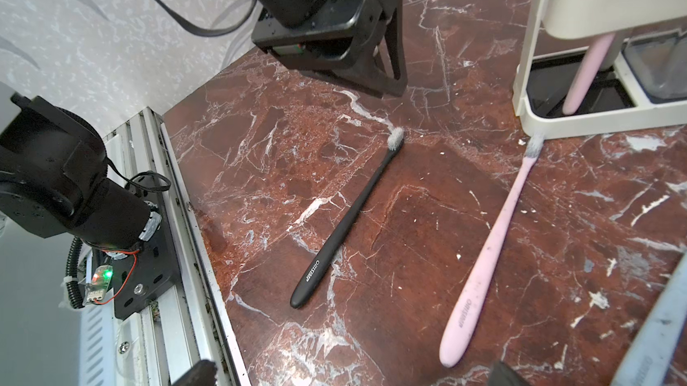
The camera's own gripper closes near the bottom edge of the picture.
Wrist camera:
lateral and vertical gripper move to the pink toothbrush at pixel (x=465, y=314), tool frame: 7.5cm right, then 4.6cm down
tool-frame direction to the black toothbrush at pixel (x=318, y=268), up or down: down
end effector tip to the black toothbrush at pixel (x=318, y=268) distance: 14.1cm
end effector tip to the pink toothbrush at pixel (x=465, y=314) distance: 11.4cm
